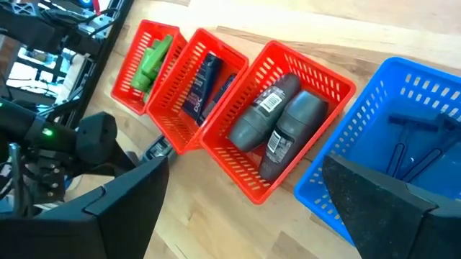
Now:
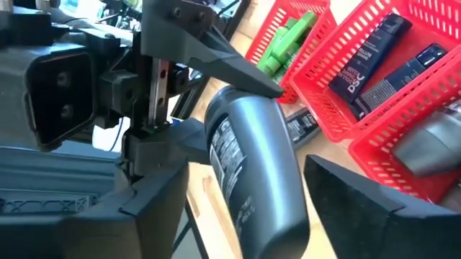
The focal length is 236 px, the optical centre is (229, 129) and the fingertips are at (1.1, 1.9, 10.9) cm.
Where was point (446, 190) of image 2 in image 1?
[262, 158]
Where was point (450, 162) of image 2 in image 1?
[259, 138]
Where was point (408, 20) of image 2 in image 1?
[220, 58]
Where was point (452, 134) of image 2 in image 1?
[256, 120]
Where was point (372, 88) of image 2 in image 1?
[208, 107]
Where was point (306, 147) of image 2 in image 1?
[179, 161]
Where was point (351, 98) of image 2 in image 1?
[197, 117]
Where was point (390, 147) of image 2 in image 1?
[227, 134]
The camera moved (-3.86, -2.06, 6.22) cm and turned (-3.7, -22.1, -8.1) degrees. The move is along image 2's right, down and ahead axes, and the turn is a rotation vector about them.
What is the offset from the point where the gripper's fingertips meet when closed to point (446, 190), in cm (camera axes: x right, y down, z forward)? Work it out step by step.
Match in image 1: (262, 158)
Lens distortion: small
With the camera's turn undone = (262, 158) rotated by (3.7, 22.1, 8.1) degrees = (360, 157)
Disparity in x = 360 - 446 = -86 px
Pixels from centre = 360 - 229 = 131 px
Depth = (focal length * move right - pixels from centre * move ahead) / disparity = (236 * (-3.86) - 131 * 6.22) / (-86) = (-910.96 - 814.82) / (-86) = -1725.78 / (-86) = 20.1 cm
Right of the camera ≈ 18.8 cm
Down from the camera ≈ 5.3 cm
From the fingertips = (right, down, depth) - fingertips = (18.8, 5.3, 20.1) - (1.1, 1.9, 10.9) = (17.7, 3.4, 9.2) cm
Would closing now pinch that exact spot? no
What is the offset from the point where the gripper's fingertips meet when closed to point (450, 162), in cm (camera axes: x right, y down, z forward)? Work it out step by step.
Match in image 1: (259, 138)
Lens distortion: small
With the camera's turn undone = (259, 138) rotated by (3.7, 22.1, 8.1) degrees = (361, 135)
Disparity in x = 361 - 450 = -89 px
Pixels from centre = 361 - 229 = 132 px
Depth = (focal length * move right - pixels from centre * move ahead) / disparity = (236 * (-3.86) - 132 * 6.22) / (-89) = (-910.96 - 821.04) / (-89) = -1732 / (-89) = 19.5 cm
Right of the camera ≈ 18.6 cm
Down from the camera ≈ 2.7 cm
From the fingertips = (right, down, depth) - fingertips = (18.6, 2.7, 19.5) - (1.1, 1.9, 10.9) = (17.5, 0.8, 8.6) cm
Would closing now pinch that exact spot? no
